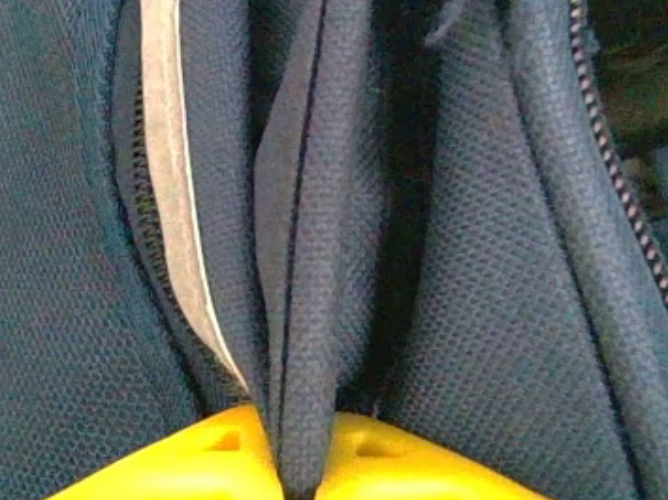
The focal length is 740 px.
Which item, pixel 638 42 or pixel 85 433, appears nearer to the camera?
pixel 85 433

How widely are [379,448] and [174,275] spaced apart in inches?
1.27

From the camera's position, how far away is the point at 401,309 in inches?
3.40

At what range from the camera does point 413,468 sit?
0.254ft

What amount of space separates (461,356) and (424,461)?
1.1 centimetres

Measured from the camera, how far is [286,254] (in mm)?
76

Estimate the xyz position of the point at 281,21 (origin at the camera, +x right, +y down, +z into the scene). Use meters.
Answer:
(-0.006, -0.027, 0.085)

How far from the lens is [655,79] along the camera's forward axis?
0.493ft

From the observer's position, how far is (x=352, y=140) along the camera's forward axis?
0.077m

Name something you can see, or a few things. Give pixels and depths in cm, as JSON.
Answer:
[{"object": "backpack", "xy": [44, 286], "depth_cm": 11.1}, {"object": "pale trim strip", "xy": [166, 102], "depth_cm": 8.6}]

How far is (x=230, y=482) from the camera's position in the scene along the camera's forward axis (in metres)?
0.074

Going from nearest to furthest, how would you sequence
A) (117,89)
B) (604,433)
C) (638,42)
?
(604,433) → (117,89) → (638,42)

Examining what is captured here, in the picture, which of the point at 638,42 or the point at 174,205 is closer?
the point at 174,205

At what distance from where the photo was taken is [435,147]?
82 millimetres

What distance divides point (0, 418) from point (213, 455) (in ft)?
0.169

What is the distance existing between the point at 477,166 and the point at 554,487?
33mm

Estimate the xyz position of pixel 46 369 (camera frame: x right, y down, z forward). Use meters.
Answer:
(-0.043, 0.018, 0.109)

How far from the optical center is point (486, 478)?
3.00 inches
